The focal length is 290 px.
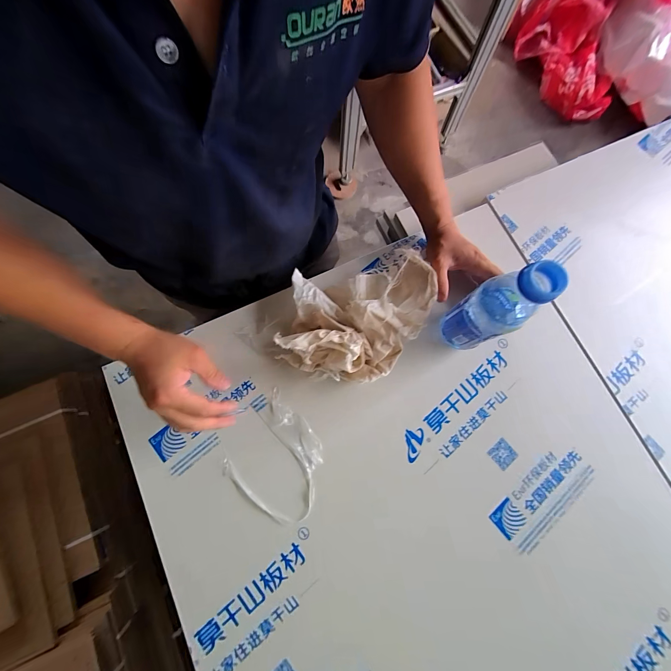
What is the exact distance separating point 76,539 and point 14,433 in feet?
1.42

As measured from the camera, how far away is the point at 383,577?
1.336 feet

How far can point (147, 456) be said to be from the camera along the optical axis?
419 millimetres

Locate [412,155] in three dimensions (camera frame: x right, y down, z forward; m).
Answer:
(0.108, -0.251, 0.405)

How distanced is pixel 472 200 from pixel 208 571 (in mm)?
848

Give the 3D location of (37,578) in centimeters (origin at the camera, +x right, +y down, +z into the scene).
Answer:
(-87.3, 71.4, 85.3)

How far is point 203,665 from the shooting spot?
0.37 metres

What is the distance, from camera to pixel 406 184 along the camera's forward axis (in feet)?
1.42

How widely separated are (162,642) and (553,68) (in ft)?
10.81

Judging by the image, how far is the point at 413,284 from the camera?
18.21 inches

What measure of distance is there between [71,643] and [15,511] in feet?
1.35

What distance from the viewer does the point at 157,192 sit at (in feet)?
0.71

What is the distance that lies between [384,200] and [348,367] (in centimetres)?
142.4

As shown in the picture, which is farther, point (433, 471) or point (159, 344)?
point (433, 471)

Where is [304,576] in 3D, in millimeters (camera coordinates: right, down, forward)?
(-42, 324, 391)

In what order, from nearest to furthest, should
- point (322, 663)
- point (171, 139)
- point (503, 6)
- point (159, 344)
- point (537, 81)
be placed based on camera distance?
point (171, 139) < point (159, 344) < point (322, 663) < point (503, 6) < point (537, 81)

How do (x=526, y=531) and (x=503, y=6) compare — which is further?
(x=503, y=6)

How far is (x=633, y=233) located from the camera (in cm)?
53.0

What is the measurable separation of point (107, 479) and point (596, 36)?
128.37 inches

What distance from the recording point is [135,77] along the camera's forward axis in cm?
15.6

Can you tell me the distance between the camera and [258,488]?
0.40 m

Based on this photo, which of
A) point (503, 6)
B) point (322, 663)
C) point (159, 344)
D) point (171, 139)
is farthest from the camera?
point (503, 6)
